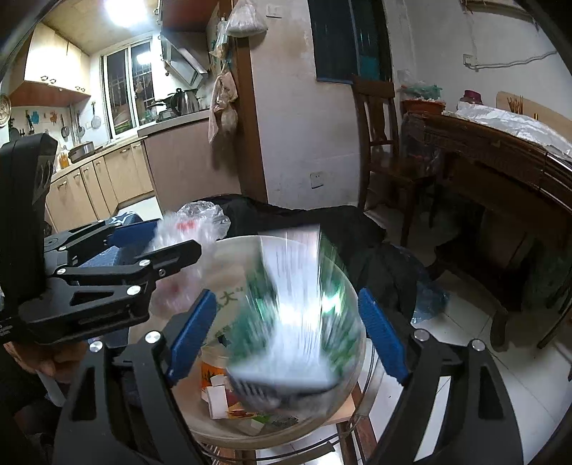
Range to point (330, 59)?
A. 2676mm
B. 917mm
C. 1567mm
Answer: B.
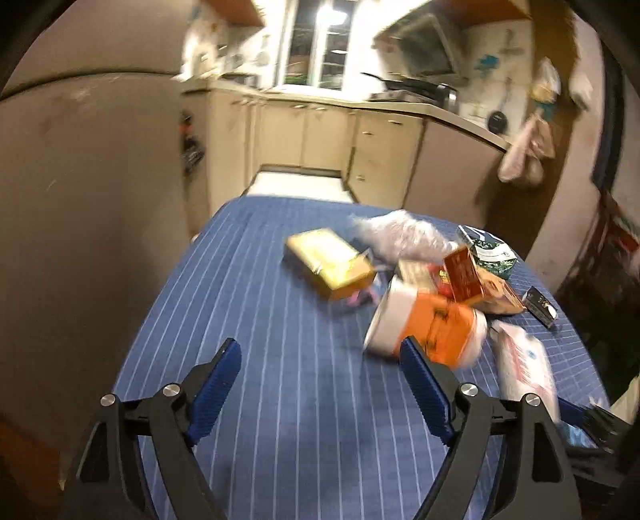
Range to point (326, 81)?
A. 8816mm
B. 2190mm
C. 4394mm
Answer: B.
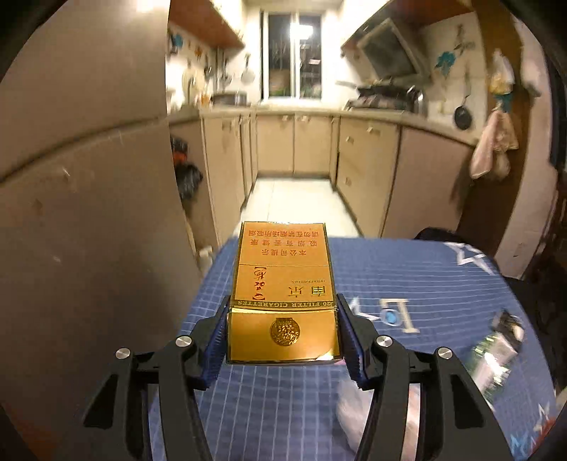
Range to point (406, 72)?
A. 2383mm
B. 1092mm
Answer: B.
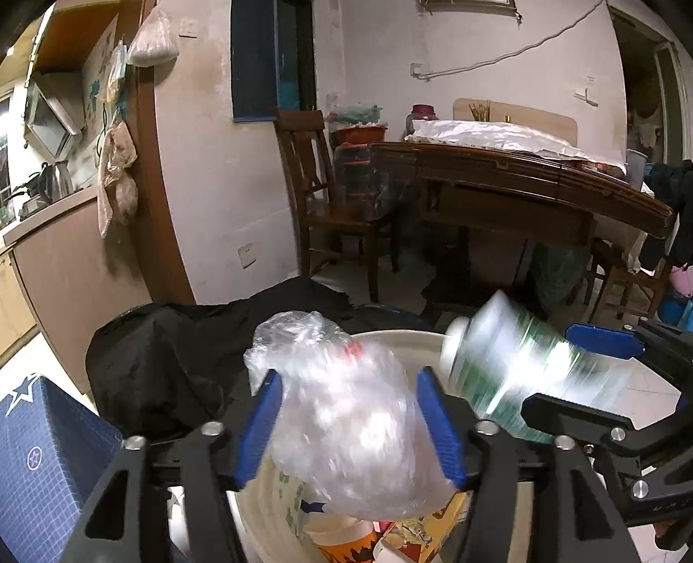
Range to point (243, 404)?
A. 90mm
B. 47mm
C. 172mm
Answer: A.
